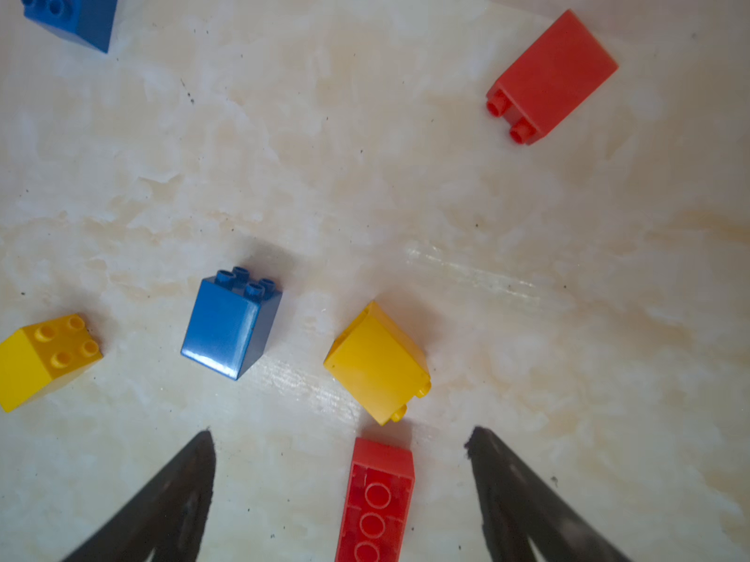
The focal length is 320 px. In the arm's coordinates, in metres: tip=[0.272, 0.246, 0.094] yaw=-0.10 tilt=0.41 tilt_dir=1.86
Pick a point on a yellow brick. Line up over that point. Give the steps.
Yellow brick: at (377, 363)
Spot straight below the gripper: (356, 376)
Error right in the image ≈ 0.009 m
Error up in the image ≈ 0.006 m
Image right, in the arm's axes = (cos(yaw), sin(yaw)) = (cos(-0.10), sin(-0.10)) = (0.995, -0.100)
Image up, in the arm's axes = (-sin(yaw), cos(yaw)) = (0.100, 0.995)
Move = error right * image right + error up * image up = 0.009 * (0.995, -0.100) + 0.006 * (0.100, 0.995) = (0.010, 0.005) m
New position = tip + move = (0.272, 0.246) + (0.010, 0.005) = (0.282, 0.251) m
Distance to move = sqrt(0.010^2 + 0.005^2) = 0.011 m
Lined up before the move (within 0.02 m)? 0.011 < 0.02, so yes
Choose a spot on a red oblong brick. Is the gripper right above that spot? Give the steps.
Red oblong brick: at (377, 500)
Spot straight below the gripper: (356, 376)
Error right in the image ≈ 0.010 m
Error up in the image ≈ -0.065 m
Image right, in the arm's axes = (cos(yaw), sin(yaw)) = (cos(-0.10), sin(-0.10)) = (0.995, -0.100)
Image up, in the arm's axes = (-sin(yaw), cos(yaw)) = (0.100, 0.995)
Move = error right * image right + error up * image up = 0.010 * (0.995, -0.100) + (-0.065) * (0.100, 0.995) = (0.003, -0.066) m
New position = tip + move = (0.272, 0.246) + (0.003, -0.066) = (0.275, 0.180) m
Distance to move = sqrt(0.003^2 + (-0.066)^2) = 0.066 m
Lined up (within 0.02 m)? 0.066 >= 0.02, so no
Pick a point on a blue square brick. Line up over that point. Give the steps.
Blue square brick: at (232, 324)
Spot straight below the gripper: (356, 376)
Error right in the image ≈ -0.060 m
Error up in the image ≈ 0.020 m
Image right, in the arm's axes = (cos(yaw), sin(yaw)) = (cos(-0.10), sin(-0.10)) = (0.995, -0.100)
Image up, in the arm's axes = (-sin(yaw), cos(yaw)) = (0.100, 0.995)
Move = error right * image right + error up * image up = -0.060 * (0.995, -0.100) + 0.020 * (0.100, 0.995) = (-0.058, 0.026) m
New position = tip + move = (0.272, 0.246) + (-0.058, 0.026) = (0.214, 0.272) m
Distance to move = sqrt((-0.058)^2 + 0.026^2) = 0.064 m
Lined up before the move (within 0.02 m)? 0.064 >= 0.02, so no
